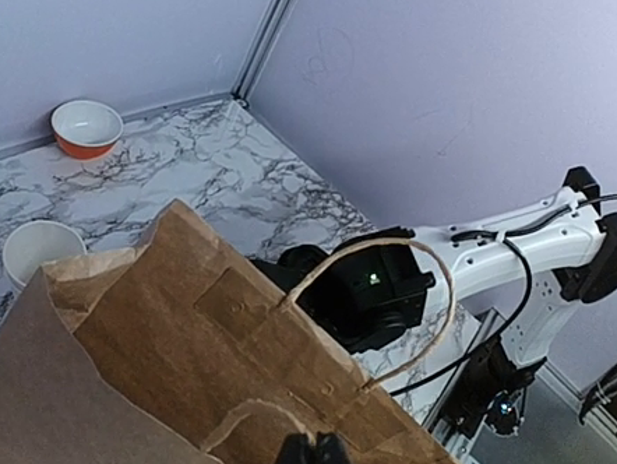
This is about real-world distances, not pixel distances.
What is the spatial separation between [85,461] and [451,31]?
805 millimetres

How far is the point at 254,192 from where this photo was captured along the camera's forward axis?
2.691ft

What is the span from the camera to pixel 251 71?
1015mm

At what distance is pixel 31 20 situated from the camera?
526 mm

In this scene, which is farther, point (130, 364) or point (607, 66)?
point (607, 66)

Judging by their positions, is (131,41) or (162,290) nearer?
(162,290)

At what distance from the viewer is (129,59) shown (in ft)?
2.388

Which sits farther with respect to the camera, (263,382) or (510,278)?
(510,278)

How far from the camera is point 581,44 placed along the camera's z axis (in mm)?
625

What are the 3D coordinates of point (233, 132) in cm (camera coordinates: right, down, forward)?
(-14.9, -19.8, 91.8)

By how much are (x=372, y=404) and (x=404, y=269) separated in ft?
0.377

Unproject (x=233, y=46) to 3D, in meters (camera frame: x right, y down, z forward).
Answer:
(-0.157, -0.385, 0.926)

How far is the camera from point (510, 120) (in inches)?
29.33

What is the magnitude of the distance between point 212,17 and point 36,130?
38.2 cm

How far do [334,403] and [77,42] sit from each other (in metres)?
0.632

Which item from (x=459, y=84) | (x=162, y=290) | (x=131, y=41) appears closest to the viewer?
(x=162, y=290)

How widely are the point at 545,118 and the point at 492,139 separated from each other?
10.5 centimetres

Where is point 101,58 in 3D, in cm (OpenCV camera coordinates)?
(-33.7, -27.8, 67.9)

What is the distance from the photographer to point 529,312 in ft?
1.753

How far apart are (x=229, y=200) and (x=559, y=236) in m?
0.542

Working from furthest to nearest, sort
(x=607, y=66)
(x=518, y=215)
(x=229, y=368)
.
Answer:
(x=607, y=66), (x=518, y=215), (x=229, y=368)

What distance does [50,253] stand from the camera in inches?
17.74

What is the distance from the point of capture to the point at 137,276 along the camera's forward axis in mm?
272
